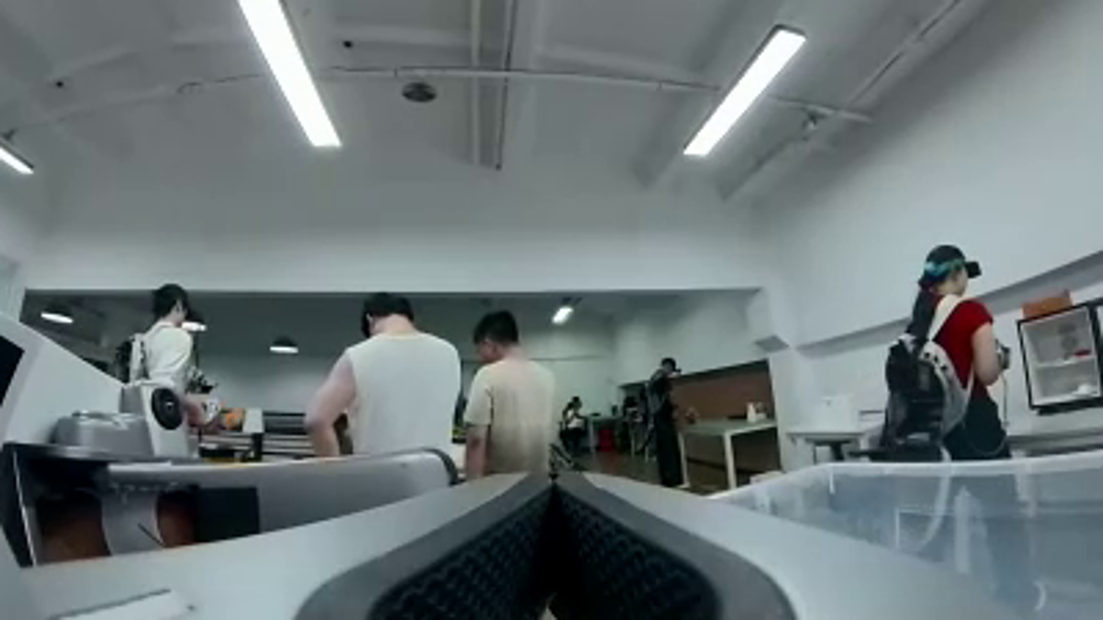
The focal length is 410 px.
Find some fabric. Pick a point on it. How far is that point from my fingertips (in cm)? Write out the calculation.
Where the fingertips would meet: at (531, 456), depth ≈ 10.7 cm
Fabric: at (406, 378), depth ≈ 130.4 cm
Ahead = object depth - fingertip depth = 130.4 - 10.7 = 119.7 cm
Right of the fingertips ≈ -49.0 cm
Down from the fingertips ≈ 33.7 cm
Straight-line distance = sqrt(ahead^2 + right^2 + down^2) = sqrt(119.7^2 + (-49.0)^2 + 33.7^2) = 133.7 cm
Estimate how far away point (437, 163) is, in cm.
351.0
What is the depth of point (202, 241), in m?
2.873
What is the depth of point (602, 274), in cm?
348.9
